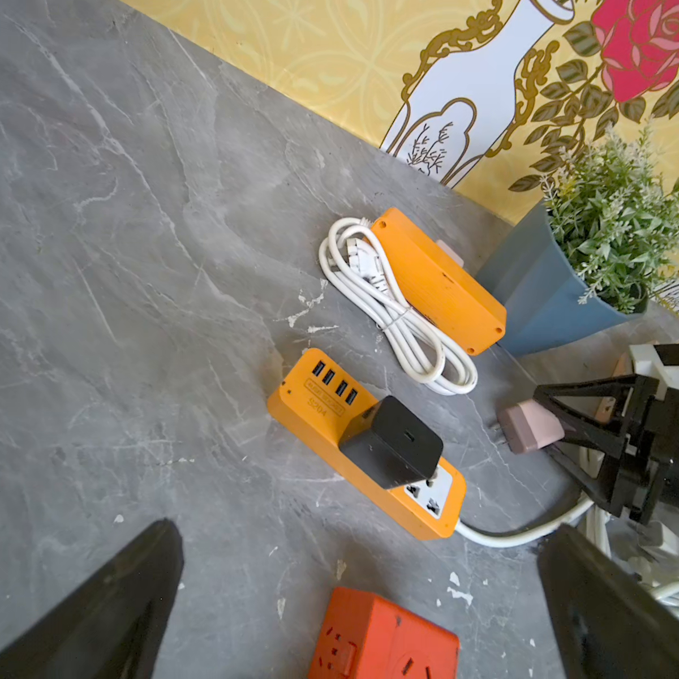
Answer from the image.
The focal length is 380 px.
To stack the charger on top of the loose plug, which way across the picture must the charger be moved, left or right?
right
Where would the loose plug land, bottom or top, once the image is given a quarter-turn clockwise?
bottom
